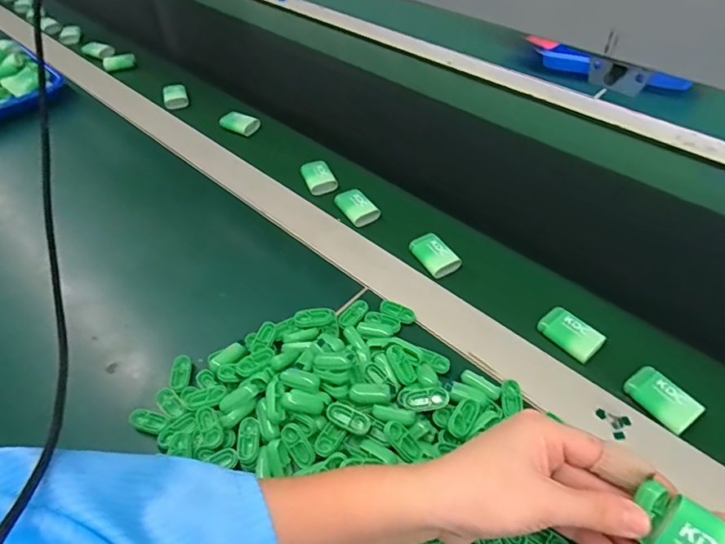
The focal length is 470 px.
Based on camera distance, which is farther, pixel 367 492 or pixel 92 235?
pixel 92 235

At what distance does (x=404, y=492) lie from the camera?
0.258 metres

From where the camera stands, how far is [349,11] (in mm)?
1085

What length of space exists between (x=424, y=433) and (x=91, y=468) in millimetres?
218

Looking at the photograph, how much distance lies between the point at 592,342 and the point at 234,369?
1.020 ft

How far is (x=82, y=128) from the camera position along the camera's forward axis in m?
0.812

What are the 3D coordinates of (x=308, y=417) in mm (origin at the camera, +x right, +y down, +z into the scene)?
(-42, 113, 366)

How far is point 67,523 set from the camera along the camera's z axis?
238 millimetres

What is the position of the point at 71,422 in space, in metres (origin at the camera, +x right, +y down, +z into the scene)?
(-0.259, 0.134, 0.421)

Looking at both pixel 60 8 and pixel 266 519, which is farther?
pixel 60 8

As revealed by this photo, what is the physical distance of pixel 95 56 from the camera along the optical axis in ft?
2.856

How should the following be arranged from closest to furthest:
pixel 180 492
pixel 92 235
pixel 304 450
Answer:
pixel 180 492, pixel 304 450, pixel 92 235

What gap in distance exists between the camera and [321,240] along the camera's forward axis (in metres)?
0.682

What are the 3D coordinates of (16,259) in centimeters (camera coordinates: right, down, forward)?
(-43.7, -1.6, 59.7)

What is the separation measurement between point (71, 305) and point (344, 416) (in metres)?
0.309

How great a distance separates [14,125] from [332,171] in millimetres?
513

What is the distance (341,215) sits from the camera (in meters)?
0.556

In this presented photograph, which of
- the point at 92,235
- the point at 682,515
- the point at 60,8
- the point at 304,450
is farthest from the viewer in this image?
the point at 60,8

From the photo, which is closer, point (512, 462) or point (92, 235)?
point (512, 462)

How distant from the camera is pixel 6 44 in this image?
803mm

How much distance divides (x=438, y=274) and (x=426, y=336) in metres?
0.076

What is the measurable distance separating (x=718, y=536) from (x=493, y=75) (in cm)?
71.9

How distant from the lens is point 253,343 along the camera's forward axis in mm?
416
